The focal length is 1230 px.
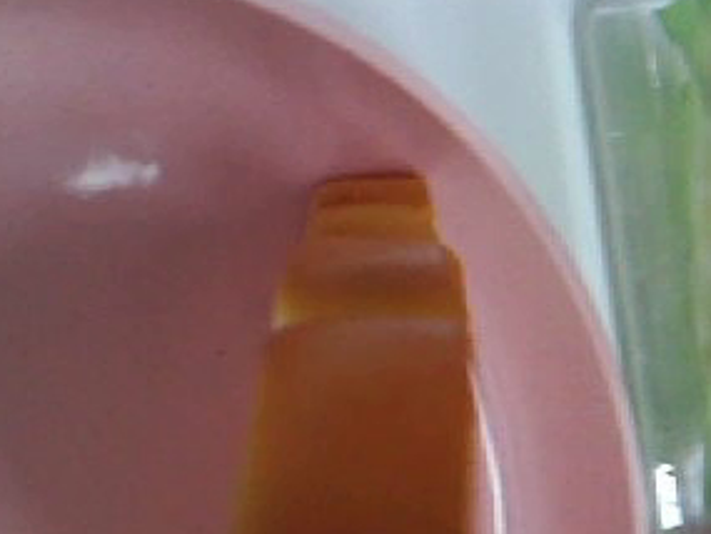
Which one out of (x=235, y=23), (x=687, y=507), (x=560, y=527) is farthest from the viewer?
(x=687, y=507)

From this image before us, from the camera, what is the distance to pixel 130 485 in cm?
18.7

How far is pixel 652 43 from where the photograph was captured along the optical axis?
0.826 feet

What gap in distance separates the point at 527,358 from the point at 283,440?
0.444ft

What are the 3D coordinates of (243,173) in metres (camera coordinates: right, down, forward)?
(-0.017, -0.014, 0.191)

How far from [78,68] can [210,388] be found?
0.054 metres

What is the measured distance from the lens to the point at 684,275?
0.254m

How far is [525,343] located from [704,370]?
0.057 meters

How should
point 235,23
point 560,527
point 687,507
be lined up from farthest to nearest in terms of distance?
point 687,507, point 560,527, point 235,23

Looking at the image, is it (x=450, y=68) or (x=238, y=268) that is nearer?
(x=238, y=268)

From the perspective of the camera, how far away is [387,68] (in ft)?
0.608

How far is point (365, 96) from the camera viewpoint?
18.8 cm

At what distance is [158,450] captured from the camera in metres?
0.190

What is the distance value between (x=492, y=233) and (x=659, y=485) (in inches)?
3.81

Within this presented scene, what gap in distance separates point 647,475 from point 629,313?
0.038 meters

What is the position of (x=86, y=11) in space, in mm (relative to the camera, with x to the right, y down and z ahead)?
(-34, -32, 161)

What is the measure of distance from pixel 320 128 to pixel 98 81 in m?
0.036

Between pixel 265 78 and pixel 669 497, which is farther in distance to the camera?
pixel 669 497

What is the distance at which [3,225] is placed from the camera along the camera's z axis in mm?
173

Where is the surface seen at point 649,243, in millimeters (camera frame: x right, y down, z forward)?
(63, -5, 263)

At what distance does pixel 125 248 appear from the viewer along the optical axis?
184 millimetres

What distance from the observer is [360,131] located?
0.633 feet

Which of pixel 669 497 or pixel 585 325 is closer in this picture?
pixel 585 325
